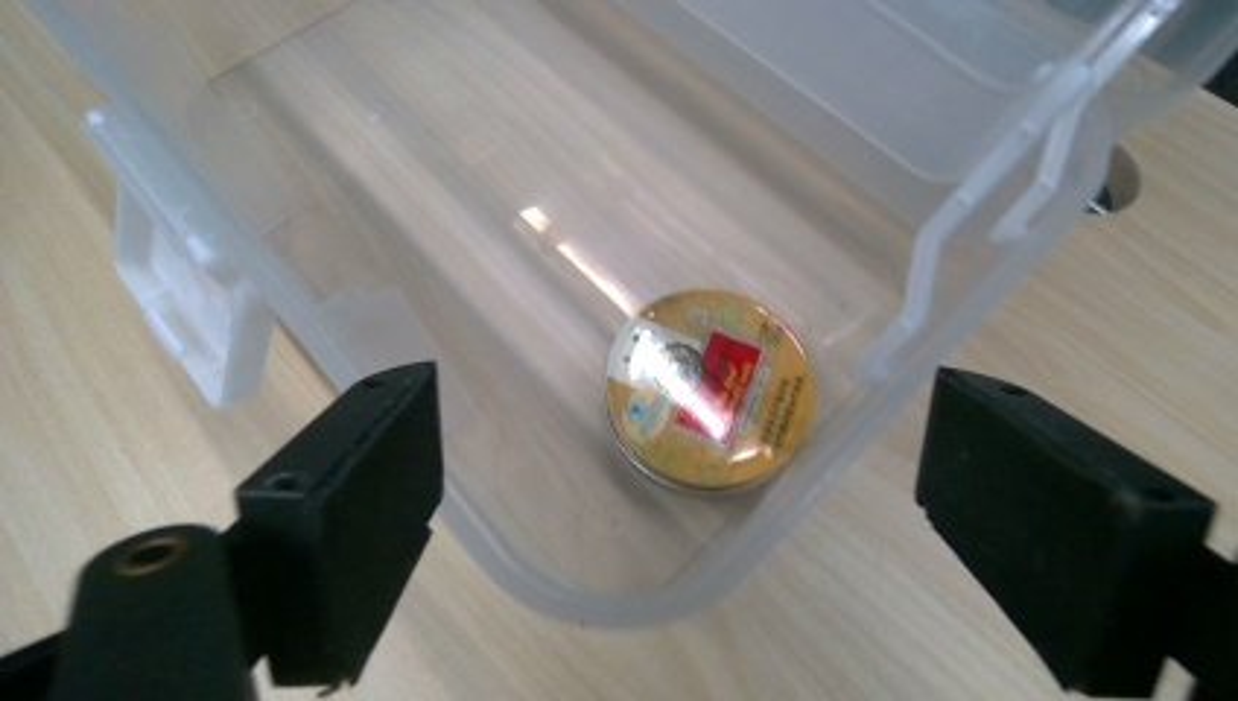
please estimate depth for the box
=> Approximately 10.9 inches.
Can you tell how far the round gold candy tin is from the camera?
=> Approximately 8.4 inches.
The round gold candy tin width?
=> Approximately 2.7 inches.
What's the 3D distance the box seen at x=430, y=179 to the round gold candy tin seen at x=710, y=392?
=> Approximately 6.2 inches.
